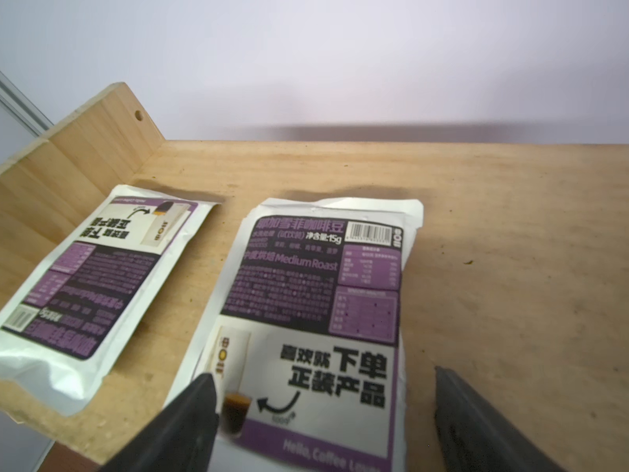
1. In this picture, how far from the camera is pixel <178, 236>? No need to be exact. Say it as you would aloud.
fifteen centimetres
2. which is deeper pixel <495, 423> or pixel <311, 381>
pixel <311, 381>
3. Say the depth of pixel <136, 62>. No need to be exact. Say it as you would aloud.
thirty-six centimetres
4. What is the direct line distance between pixel <311, 381> and pixel <495, 423>? No need to be exact. Say it as you would aloud.
five centimetres
